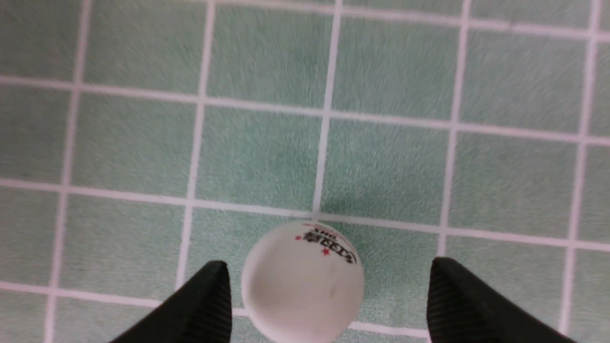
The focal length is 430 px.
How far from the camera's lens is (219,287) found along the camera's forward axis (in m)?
0.105

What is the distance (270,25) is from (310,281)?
3.85 inches

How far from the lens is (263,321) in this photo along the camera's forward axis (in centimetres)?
13.2

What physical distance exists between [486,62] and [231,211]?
4.43 inches

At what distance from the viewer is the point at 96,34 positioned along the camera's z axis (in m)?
0.166

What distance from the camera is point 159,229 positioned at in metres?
0.166

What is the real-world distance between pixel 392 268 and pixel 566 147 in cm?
8.0

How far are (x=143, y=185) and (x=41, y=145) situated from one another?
0.042m

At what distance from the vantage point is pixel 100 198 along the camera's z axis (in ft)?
0.544

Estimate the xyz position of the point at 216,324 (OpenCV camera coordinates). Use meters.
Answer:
(-0.023, 0.035, 0.104)

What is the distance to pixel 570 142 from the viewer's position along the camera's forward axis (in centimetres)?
16.5

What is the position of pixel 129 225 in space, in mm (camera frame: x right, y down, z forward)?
(-70, 18, 166)

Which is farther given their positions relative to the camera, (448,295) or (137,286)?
(137,286)

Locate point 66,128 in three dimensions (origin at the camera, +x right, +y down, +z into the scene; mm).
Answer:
(-94, -19, 166)

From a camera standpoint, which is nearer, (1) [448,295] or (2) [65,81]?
(1) [448,295]

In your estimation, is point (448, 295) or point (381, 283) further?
point (381, 283)

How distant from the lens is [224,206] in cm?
16.5

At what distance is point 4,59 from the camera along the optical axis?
0.544 ft

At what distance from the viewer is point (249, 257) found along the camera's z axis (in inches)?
5.50

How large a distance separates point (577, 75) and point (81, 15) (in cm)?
19.0
